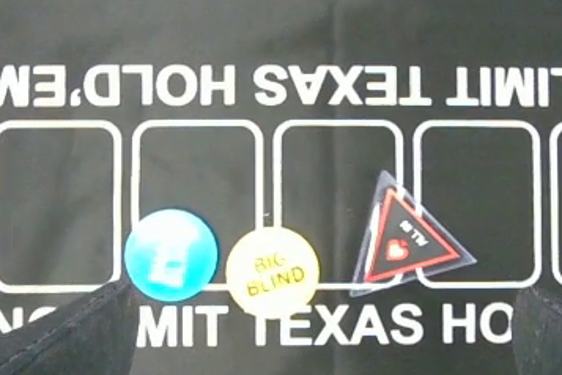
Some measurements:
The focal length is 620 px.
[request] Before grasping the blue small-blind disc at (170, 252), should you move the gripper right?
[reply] no
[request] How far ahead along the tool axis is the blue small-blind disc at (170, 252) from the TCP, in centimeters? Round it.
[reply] about 12cm
